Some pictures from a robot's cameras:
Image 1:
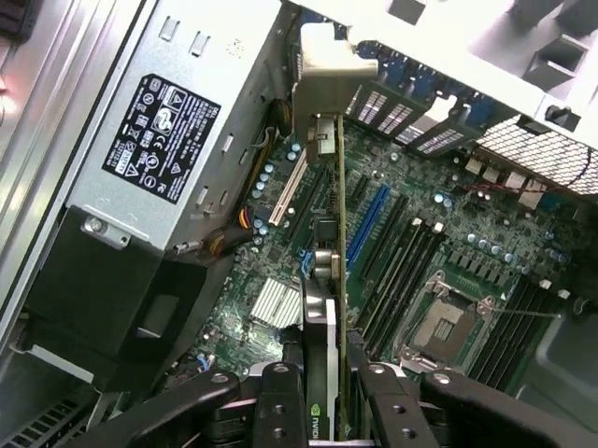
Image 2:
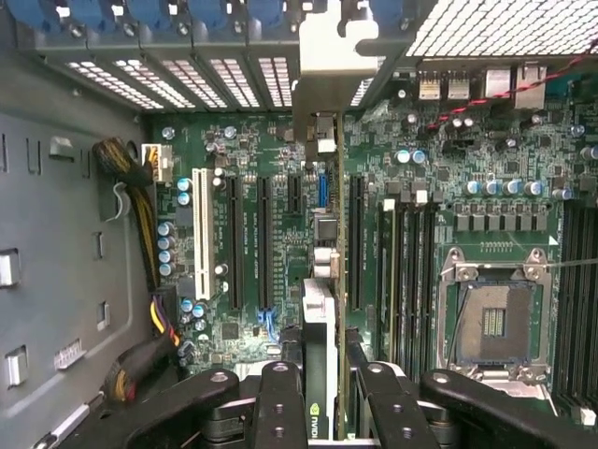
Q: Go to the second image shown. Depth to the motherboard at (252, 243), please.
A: Maybe 25.1 cm.
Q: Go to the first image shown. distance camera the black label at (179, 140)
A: The camera is 21.7 cm from the black label at (179, 140).
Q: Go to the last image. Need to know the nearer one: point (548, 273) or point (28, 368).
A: It's point (28, 368).
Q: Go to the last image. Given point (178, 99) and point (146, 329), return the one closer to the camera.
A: Pretty sure it's point (178, 99).
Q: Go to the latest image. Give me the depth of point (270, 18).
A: Roughly 12.7 cm from the viewpoint.
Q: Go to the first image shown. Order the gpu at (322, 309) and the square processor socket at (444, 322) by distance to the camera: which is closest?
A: It looks like the gpu is nearer.
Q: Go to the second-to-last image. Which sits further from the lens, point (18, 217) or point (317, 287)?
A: It's point (18, 217).
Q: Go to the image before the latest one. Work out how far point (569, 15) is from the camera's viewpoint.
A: About 35.1 cm from the camera.
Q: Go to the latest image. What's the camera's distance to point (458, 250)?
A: 24.7 cm, roughly.
